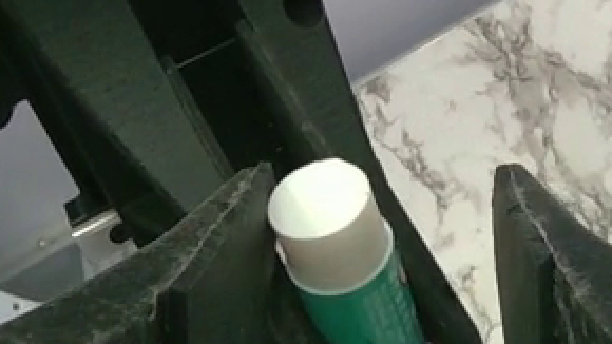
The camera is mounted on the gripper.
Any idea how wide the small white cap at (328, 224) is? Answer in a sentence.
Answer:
The real-world width of the small white cap at (328, 224) is close to 1.6 cm.
